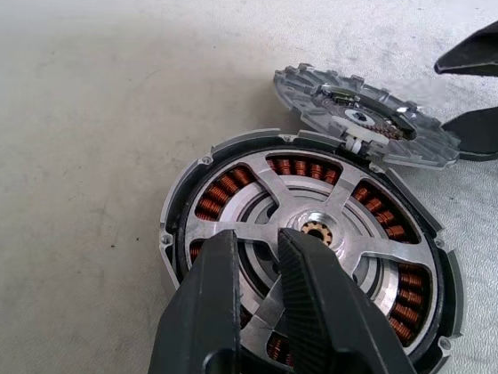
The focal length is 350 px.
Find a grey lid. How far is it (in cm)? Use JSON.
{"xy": [341, 107], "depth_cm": 16.3}
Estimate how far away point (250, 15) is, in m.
0.247
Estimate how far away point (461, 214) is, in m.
0.151
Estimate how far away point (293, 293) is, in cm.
7.8
